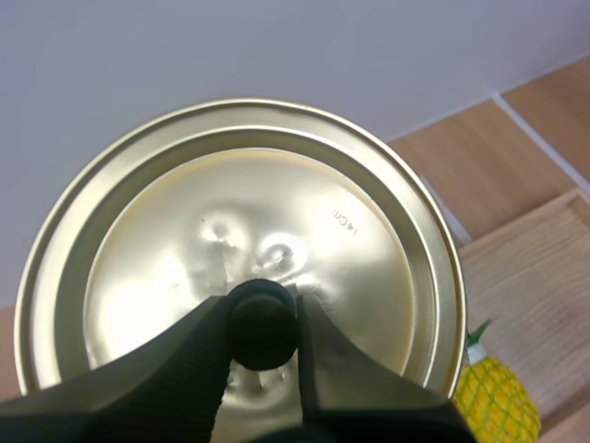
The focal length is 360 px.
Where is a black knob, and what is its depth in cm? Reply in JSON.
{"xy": [263, 324], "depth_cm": 11.6}
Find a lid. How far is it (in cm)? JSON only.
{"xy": [241, 250], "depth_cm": 14.8}
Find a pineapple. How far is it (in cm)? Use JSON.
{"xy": [498, 401], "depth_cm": 24.5}
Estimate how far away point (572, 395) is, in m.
0.300
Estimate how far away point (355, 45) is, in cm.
25.8
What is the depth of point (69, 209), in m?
0.138
